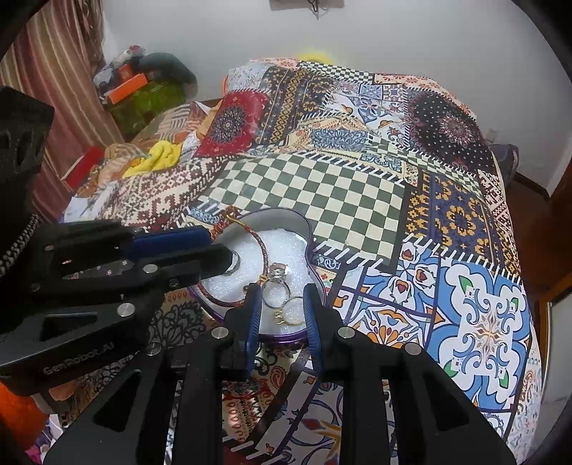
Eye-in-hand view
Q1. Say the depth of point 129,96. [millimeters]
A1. 1001 mm

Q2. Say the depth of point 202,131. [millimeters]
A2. 563 mm

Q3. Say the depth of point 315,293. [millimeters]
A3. 110 mm

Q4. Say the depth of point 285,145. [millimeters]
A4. 415 mm

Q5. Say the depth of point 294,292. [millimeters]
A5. 138 mm

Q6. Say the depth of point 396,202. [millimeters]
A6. 198 mm

